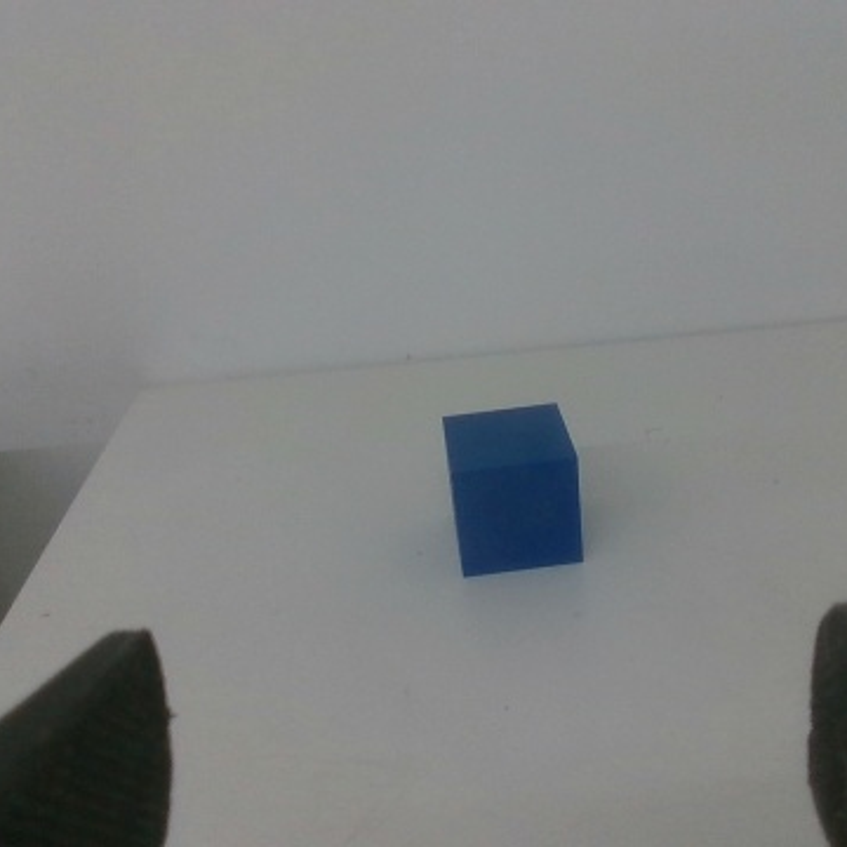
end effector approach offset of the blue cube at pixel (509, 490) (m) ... 0.281
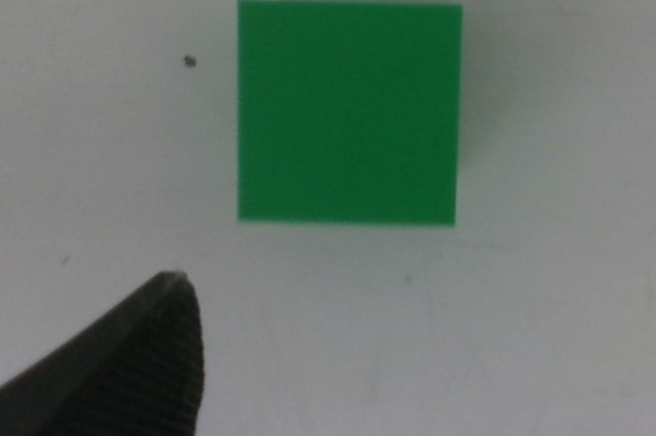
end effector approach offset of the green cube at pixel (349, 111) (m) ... 0.071
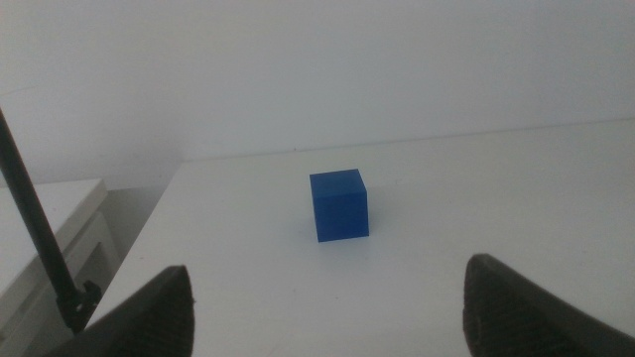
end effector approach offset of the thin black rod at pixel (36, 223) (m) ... 0.266
